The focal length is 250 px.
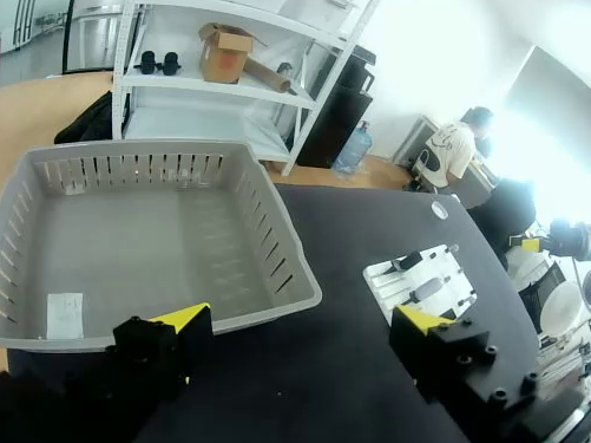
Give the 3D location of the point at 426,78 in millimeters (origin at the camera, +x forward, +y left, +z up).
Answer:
(1884, -1273, 1391)

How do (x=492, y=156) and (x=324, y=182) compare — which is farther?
(x=492, y=156)

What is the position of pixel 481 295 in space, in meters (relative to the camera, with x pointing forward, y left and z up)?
(0.464, -0.456, -0.186)

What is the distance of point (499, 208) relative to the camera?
1293 mm

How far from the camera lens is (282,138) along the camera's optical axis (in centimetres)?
182.4

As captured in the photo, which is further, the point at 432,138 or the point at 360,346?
the point at 432,138

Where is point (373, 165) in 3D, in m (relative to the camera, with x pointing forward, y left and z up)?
(2.431, -0.802, 0.571)

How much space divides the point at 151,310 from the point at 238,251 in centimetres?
13.3

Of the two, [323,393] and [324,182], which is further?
[324,182]

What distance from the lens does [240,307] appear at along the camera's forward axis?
0.26 m

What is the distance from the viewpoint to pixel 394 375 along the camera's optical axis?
0.865ft

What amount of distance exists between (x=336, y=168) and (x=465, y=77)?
1920 millimetres

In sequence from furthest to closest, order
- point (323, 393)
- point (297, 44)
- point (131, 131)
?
point (297, 44) > point (131, 131) > point (323, 393)

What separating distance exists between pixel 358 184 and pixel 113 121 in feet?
6.05

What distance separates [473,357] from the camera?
2.34 inches

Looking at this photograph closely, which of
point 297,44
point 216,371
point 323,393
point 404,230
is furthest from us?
point 297,44

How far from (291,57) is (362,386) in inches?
73.22

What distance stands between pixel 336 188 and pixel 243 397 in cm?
40.8

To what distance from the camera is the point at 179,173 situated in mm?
321

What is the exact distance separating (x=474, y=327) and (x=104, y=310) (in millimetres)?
293

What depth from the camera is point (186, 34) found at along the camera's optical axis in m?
1.08

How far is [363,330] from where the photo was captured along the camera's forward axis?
0.30m

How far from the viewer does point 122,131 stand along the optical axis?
1.15 meters
